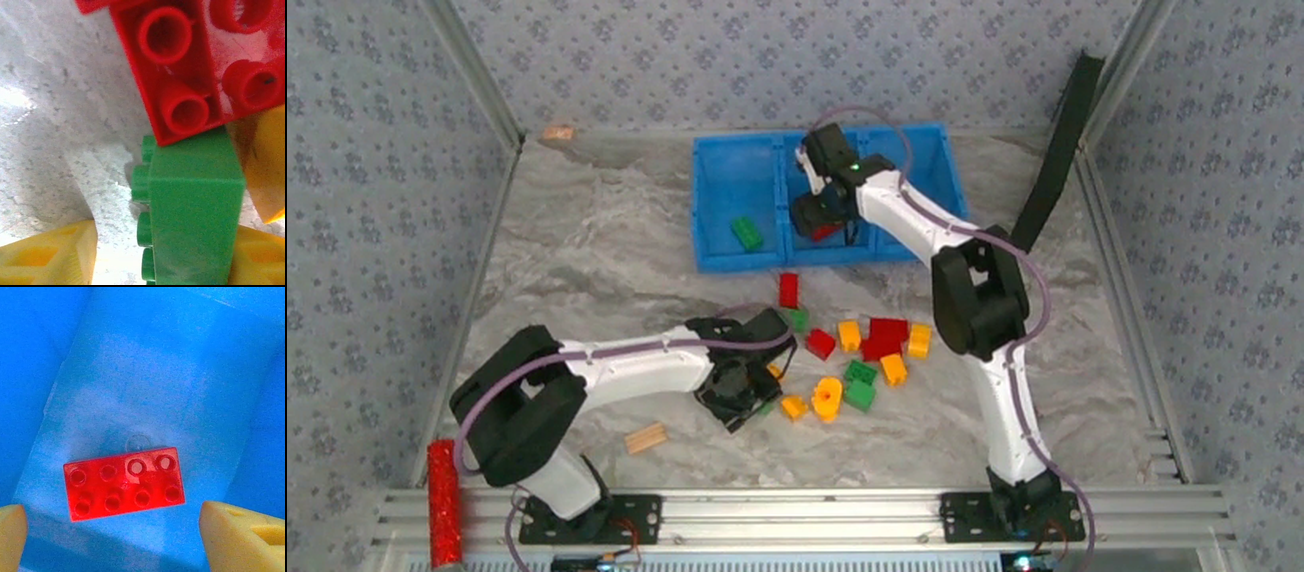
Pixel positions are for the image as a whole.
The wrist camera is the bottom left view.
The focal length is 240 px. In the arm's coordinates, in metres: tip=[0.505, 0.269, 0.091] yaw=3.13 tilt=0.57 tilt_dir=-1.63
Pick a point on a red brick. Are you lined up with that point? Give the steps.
Red brick: at (123, 483)
Where the gripper would land: (110, 497)
Offset right in the picture ≈ 0.007 m
Offset up in the picture ≈ 0.007 m
Picture right, in the arm's axes = (cos(yaw), sin(yaw)) = (cos(3.13), sin(3.13)) = (-1.000, 0.012)
Picture up, in the arm's axes = (-sin(yaw), cos(yaw)) = (-0.012, -1.000)
Move = offset right × picture right + offset up × picture up = 0.007 × (-1.000, 0.012) + 0.007 × (-0.012, -1.000) = (-0.007, -0.007) m
New position = tip + move = (0.505, 0.269) + (-0.007, -0.007) = (0.498, 0.262) m
Distance to move = √((-0.007)² + (-0.007)²) = 0.010 m
Lined up (within 0.02 m)? 0.010 < 0.02, so yes
